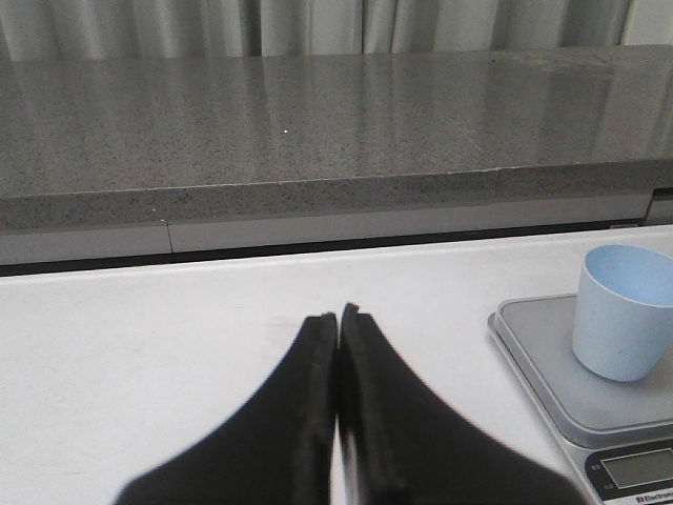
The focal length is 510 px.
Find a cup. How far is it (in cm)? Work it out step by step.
Pixel: (623, 331)
Edge pixels: (617, 379), (632, 247)
Span in the image = sqrt((632 - 617)^2 + (379 - 247)^2) = 133 px
Actual span: about 10.0 cm
Distance from the camera = focal length * actual span / span in the image = 510 * 10.0 / 133 = 38.3 cm
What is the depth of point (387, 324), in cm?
50.0
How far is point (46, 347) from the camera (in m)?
0.47
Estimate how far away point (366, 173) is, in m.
0.57
